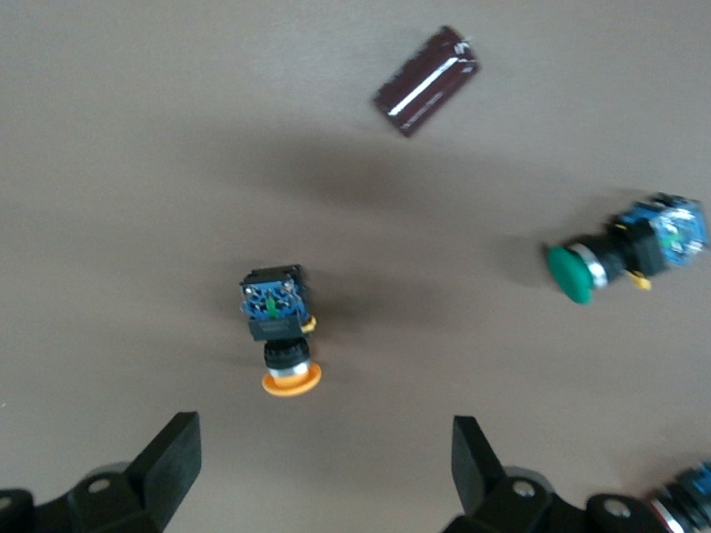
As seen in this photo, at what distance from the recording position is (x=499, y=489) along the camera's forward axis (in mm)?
106

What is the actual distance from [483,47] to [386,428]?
261mm

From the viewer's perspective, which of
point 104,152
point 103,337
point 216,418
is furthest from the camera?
point 216,418

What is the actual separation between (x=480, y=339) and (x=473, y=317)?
0.018m

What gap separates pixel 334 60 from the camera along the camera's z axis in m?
0.237

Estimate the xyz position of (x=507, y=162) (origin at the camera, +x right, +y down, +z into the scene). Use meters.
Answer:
(0.088, -0.062, 0.253)

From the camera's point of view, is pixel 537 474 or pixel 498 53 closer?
pixel 498 53

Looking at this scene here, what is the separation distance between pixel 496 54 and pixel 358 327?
0.184 m

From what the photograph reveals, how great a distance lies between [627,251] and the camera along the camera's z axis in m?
0.244

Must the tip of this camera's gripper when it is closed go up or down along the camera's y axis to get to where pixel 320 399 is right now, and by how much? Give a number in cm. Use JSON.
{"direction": "down", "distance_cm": 3.6}

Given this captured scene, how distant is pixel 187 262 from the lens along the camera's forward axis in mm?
281

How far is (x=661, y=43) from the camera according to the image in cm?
22.9

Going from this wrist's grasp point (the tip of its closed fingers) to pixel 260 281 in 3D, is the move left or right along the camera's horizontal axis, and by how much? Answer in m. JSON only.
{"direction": "left", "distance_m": 0.048}

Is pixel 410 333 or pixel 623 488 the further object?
pixel 623 488

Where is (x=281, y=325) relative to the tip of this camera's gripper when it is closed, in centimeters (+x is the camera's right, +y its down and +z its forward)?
(-3.6, -2.5, 9.8)

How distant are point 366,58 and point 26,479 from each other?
1.367 ft

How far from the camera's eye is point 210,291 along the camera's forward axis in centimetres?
28.8

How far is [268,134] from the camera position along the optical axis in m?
0.252

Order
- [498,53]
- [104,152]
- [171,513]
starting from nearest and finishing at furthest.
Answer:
1. [171,513]
2. [498,53]
3. [104,152]

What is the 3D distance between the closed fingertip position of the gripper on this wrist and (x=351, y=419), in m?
0.165

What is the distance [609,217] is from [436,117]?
12.4 cm

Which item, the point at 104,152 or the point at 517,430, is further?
the point at 517,430

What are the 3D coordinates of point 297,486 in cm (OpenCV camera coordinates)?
(-4.9, 17.6, 34.5)

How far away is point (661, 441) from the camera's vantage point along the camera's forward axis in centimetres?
31.8

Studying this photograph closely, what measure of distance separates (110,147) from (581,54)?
0.903 ft

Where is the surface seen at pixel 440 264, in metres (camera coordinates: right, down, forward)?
(0.053, -0.002, 0.276)

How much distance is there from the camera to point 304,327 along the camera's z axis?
10.50 inches
